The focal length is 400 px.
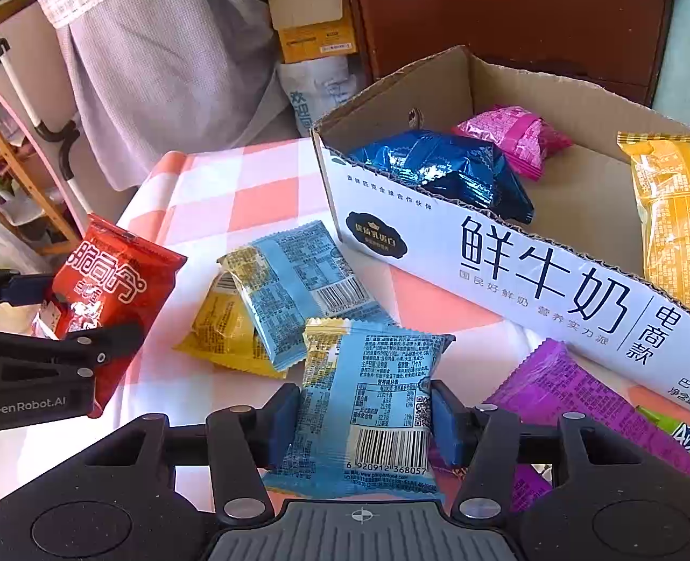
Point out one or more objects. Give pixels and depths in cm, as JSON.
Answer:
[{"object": "dark blue packet", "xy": [444, 175], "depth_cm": 17.5}, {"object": "pink packet", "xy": [519, 138], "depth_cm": 24.0}, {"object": "purple packet", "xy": [578, 401], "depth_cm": 13.3}, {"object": "light blue packet", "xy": [368, 396], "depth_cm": 13.0}, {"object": "yellow packet", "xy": [225, 326], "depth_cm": 21.4}, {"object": "milk carton box", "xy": [551, 288], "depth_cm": 16.1}]

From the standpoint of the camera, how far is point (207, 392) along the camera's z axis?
0.211 meters

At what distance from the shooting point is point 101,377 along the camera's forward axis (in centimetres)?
16.9

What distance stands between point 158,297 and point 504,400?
0.181 m

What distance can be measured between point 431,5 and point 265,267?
1.369 ft

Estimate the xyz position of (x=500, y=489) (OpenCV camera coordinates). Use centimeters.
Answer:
(2.7, 3.6, 5.9)

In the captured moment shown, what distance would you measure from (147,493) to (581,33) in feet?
1.991

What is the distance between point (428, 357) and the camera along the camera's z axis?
13.5cm

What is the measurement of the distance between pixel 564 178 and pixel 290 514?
28.7cm

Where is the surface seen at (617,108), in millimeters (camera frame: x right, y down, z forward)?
(205, -134, 235)

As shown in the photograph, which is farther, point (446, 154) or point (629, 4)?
point (629, 4)

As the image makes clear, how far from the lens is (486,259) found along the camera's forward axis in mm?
178

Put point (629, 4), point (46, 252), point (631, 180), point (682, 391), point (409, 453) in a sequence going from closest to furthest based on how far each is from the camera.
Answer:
point (409, 453) → point (682, 391) → point (631, 180) → point (629, 4) → point (46, 252)

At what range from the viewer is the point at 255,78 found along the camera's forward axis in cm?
61.6

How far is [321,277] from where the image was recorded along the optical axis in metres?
0.217

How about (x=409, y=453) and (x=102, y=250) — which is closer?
(x=409, y=453)

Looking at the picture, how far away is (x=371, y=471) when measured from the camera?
11.4cm

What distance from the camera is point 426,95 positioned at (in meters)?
0.268
